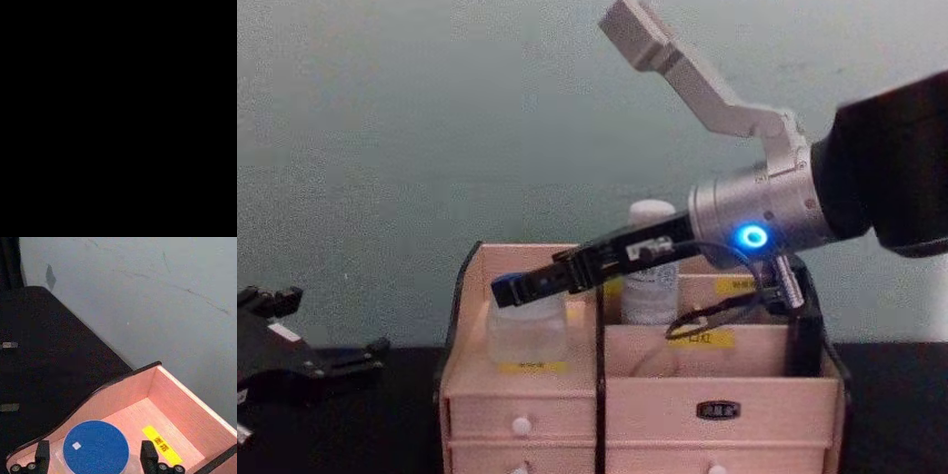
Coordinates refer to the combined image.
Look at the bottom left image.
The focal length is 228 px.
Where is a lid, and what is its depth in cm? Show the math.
Pixel: (95, 450)
Edges: (64, 440), (127, 461)
Size in pixels = √((127 - 64)² + (461 - 440)²) = 66 px
Real size ≈ 5.2 cm
Depth = focal length · real size / size in pixels = 228 · 5.2 / 66 = 18.0 cm
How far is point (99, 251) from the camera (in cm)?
41.3
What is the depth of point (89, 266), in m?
0.458
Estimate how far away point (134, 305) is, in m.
0.384
